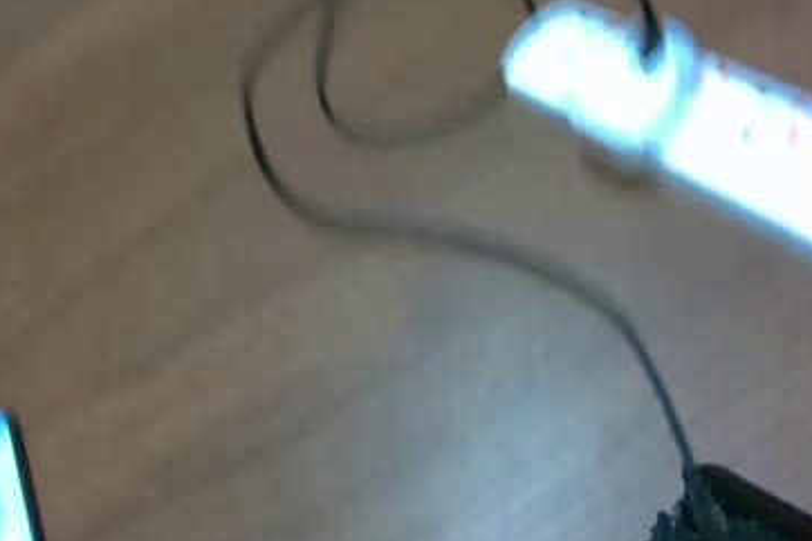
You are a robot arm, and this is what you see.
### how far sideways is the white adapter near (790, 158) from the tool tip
From here, 23.2 cm right.

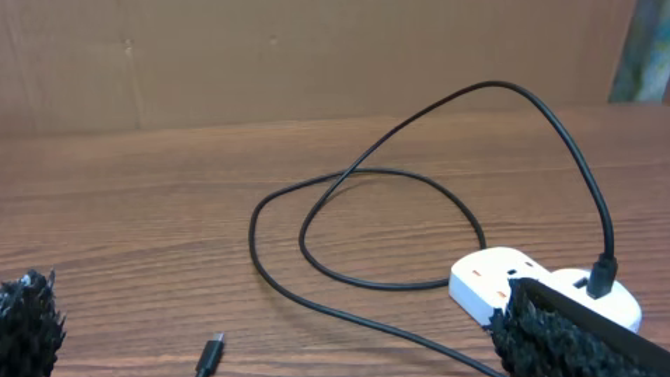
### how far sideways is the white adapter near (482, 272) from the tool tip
From here, 13.9 cm right.

